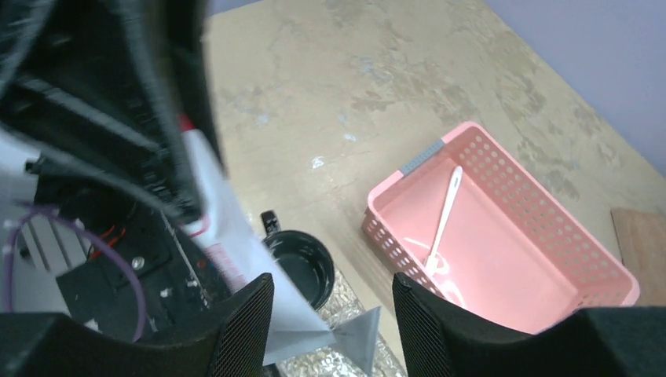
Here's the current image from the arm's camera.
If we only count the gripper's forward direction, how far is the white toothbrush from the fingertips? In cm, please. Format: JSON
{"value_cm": 31.4}
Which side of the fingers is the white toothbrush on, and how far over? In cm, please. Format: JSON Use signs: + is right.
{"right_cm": 18.5}
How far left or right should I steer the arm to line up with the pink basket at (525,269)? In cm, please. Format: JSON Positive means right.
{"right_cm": 27.1}
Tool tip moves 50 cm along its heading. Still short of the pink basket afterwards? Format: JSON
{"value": false}
